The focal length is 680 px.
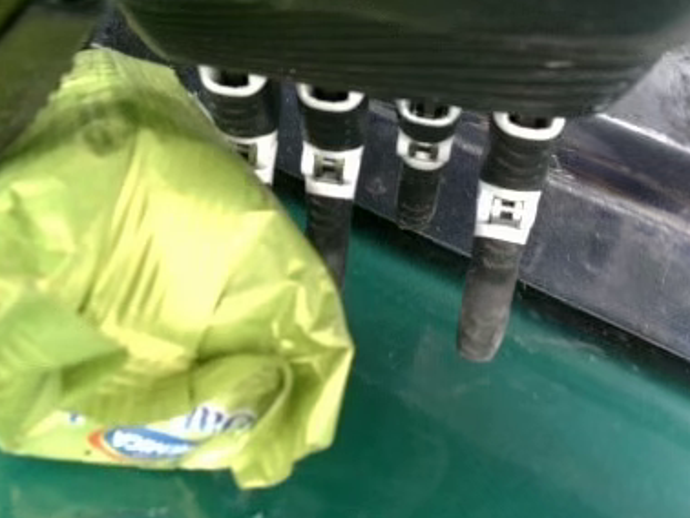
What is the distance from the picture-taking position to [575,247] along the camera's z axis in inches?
8.60

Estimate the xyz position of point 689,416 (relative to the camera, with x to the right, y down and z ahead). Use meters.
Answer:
(0.103, 0.048, 0.185)

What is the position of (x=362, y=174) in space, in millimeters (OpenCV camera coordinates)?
(6, -33, 260)

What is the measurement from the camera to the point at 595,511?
0.13 meters

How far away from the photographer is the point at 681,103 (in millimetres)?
446

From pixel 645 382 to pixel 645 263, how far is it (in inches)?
1.51

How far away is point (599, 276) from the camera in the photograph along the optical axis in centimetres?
21.6

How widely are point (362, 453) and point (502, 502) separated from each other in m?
0.03

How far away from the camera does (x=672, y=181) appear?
17.50 inches

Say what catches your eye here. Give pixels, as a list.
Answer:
- crumpled packet (154, 274)

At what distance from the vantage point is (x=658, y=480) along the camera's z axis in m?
0.15

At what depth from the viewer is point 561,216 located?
0.722 feet

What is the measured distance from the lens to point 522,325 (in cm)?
21.5
